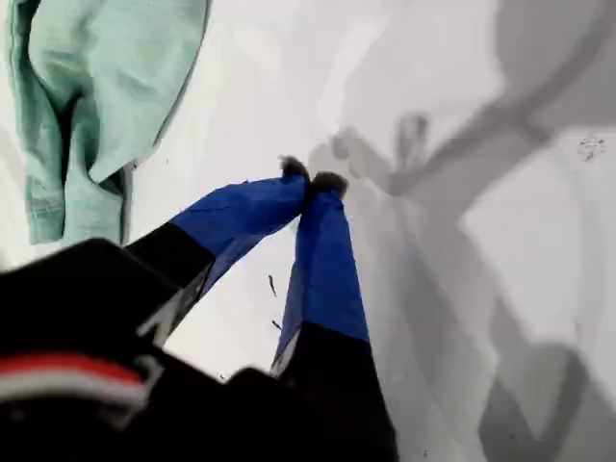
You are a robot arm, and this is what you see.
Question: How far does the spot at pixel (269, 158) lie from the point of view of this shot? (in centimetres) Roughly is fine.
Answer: 19 centimetres

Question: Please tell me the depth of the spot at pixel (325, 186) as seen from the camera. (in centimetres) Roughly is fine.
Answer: 17 centimetres

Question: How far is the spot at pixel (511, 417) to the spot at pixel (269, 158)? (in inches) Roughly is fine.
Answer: 5 inches

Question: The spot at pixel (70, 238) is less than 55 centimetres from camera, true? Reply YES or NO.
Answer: YES

